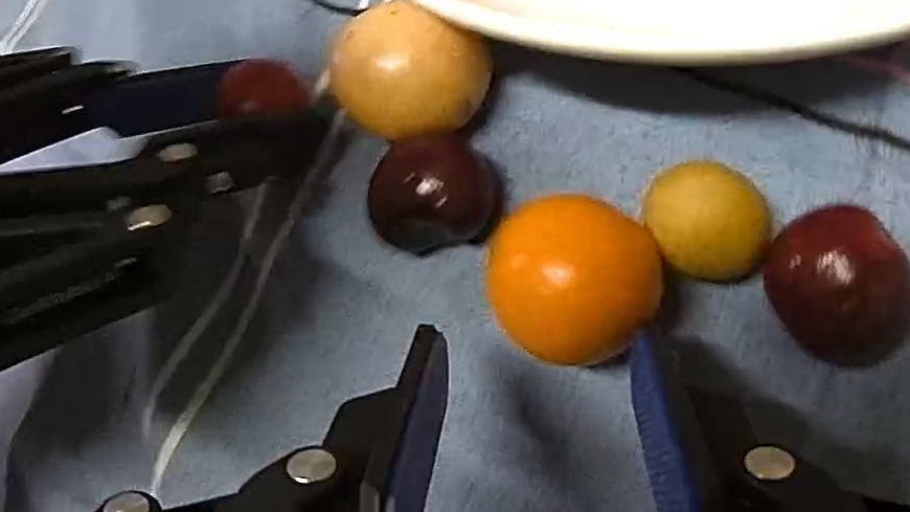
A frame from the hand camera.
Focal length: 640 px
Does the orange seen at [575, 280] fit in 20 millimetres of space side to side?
no
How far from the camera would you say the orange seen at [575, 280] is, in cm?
Close to 11.9 centimetres.
